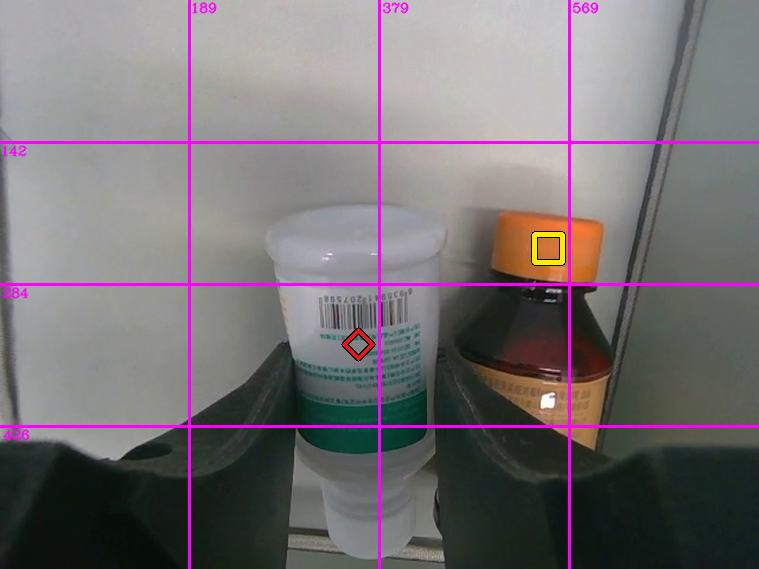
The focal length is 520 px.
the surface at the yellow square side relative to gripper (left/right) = right
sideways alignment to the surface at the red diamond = right by 0.4 cm
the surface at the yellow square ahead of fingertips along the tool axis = 1.1 cm
